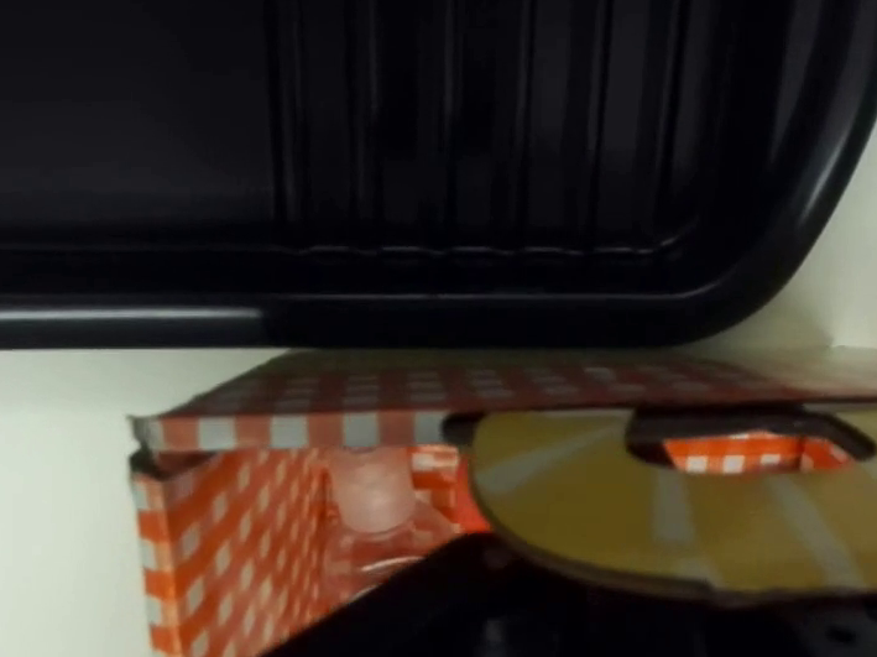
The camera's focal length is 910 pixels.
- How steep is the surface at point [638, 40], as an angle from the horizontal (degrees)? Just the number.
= 1
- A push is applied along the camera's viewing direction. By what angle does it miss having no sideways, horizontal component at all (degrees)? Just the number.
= 19
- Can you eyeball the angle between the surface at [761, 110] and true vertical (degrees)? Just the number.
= 16
